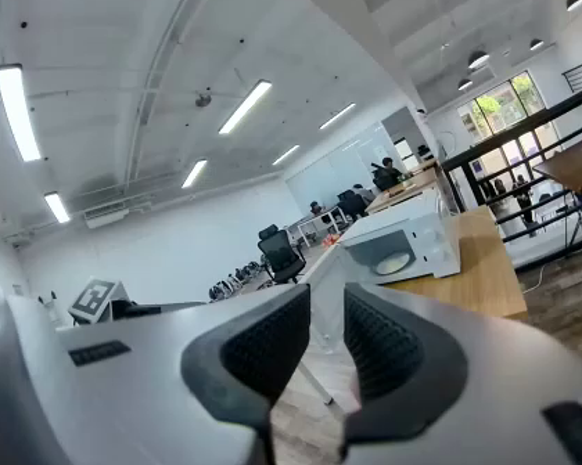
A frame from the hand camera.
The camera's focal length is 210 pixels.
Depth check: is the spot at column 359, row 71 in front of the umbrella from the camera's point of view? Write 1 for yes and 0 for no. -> Umbrella not visible.
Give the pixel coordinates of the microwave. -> column 419, row 237
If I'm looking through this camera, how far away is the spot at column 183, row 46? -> Roughly 6.0 ft.
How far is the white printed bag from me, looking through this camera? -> White printed bag not visible.
